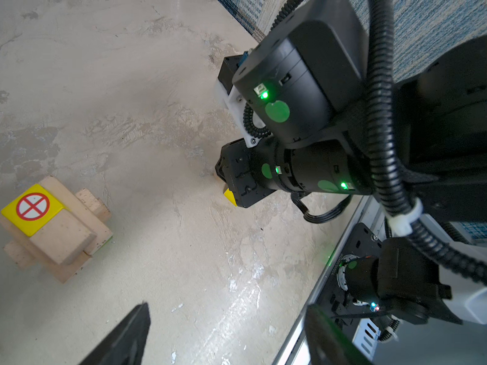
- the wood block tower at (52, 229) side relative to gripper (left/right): left
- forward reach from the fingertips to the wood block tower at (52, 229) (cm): 6.7
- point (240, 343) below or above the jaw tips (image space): below
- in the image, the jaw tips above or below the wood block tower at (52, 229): below
